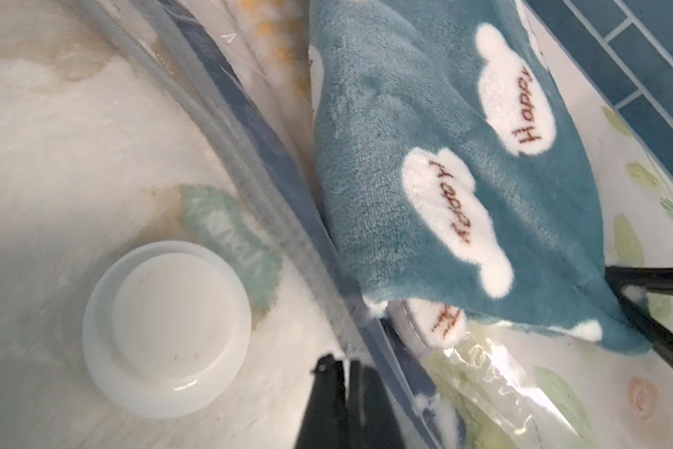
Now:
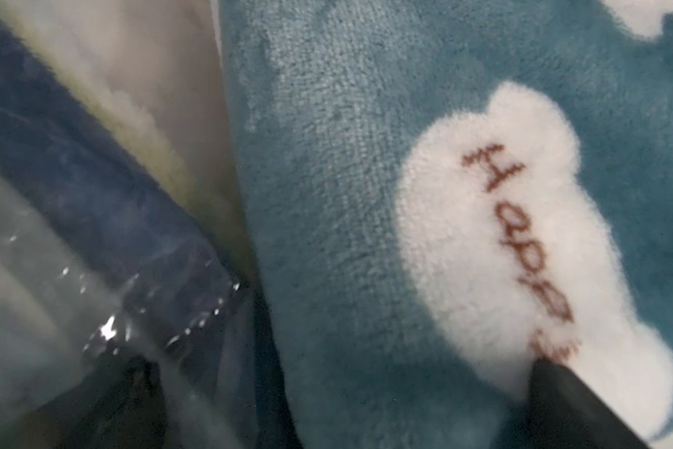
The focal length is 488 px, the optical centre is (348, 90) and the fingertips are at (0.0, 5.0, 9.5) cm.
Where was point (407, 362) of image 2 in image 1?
[402, 222]
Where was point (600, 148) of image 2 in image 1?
[483, 189]
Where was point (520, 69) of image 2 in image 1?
[453, 145]
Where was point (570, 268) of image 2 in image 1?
[471, 214]
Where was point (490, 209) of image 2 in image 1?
[438, 183]
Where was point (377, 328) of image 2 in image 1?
[391, 210]
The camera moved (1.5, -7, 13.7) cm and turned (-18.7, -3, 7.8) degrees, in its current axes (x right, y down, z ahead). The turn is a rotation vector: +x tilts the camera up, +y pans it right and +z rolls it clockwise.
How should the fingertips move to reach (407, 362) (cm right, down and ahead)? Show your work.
In image 1: (402, 222)
Lens distortion: small
Corrected for the turn = (402, 222) rotated by (18.7, 3, -7.8) degrees = (432, 50)
Disparity in y = 50 − 362 = -312 px
Pixels from centre = 50 − 90 = -40 px
Depth = (focal length × move down − pixels from centre × move ahead) / disparity = (488 × (-7) − (-40) × 13.7) / (-312) = (-3416 − (-548)) / (-312) = -2868 / (-312) = 9.2 cm
Right of the camera ≈ 1.1 cm
Down from the camera ≈ 4.8 cm
Offset = (right, down, depth) − fingertips = (1.1, 4.8, 9.2) − (0.0, 5.0, 9.5) = (1.1, -0.2, -0.3) cm
If I closed now, would that point be between the fingertips? yes
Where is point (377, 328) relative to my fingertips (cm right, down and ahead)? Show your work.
In image 1: (391, 210)
Lens distortion: small
Corrected for the turn = (391, 210) rotated by (18.7, 3, -7.8) degrees = (421, 40)
Disparity in y = 40 − 328 = -288 px
Pixels from centre = 40 − 90 = -50 px
Depth = (focal length × move down − pixels from centre × move ahead) / disparity = (488 × (-7) − (-50) × 13.7) / (-288) = (-3416 − (-685)) / (-288) = -2731 / (-288) = 9.5 cm
Right of the camera ≈ 0.6 cm
Down from the camera ≈ 4.3 cm
Offset = (right, down, depth) − fingertips = (0.6, 4.3, 9.5) − (0.0, 5.0, 9.5) = (0.6, -0.7, 0.0) cm
If I closed now, would that point be between the fingertips? yes
